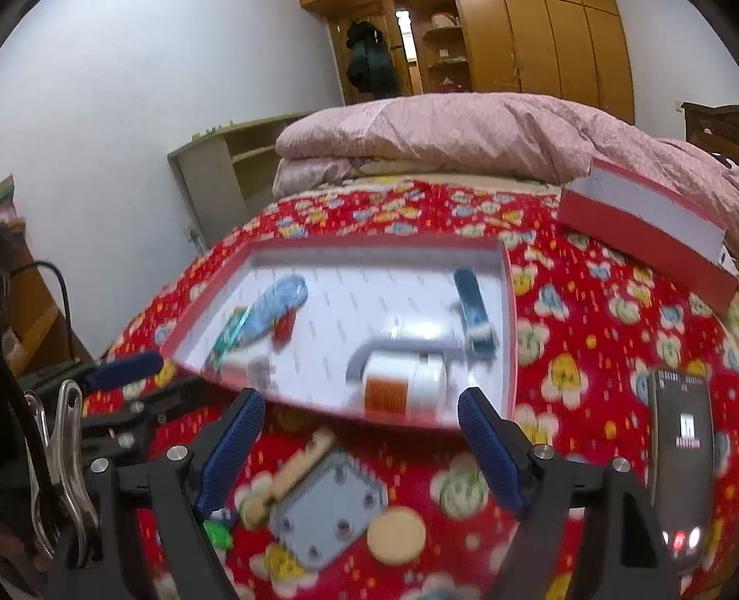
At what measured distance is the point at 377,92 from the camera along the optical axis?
2549 mm

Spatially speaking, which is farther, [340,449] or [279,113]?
[279,113]

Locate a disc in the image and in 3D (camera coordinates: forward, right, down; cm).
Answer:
(395, 536), at (11.9, 1.4, 12.1)

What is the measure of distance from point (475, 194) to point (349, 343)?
1.239 feet

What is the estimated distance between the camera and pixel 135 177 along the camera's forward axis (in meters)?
1.008

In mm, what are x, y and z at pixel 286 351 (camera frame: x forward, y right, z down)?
(238, -69, 42)

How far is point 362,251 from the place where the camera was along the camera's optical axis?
30.0 cm

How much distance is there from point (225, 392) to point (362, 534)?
0.155 meters

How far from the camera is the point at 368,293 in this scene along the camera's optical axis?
0.893ft

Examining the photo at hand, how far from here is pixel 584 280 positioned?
9.44 inches

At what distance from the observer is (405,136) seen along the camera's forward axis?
664mm

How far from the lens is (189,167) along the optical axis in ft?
3.989

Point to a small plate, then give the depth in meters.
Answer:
[331, 513], 0.138 meters

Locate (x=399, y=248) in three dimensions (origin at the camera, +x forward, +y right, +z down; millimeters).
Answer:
(286, 29, -49)

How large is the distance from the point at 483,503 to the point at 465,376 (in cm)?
8.7

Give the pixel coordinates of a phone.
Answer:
(681, 452)

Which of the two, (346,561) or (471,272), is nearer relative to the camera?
(346,561)

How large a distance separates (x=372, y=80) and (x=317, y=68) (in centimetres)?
57.7

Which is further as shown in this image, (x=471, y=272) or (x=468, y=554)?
(x=471, y=272)

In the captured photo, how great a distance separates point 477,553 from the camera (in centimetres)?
10.9
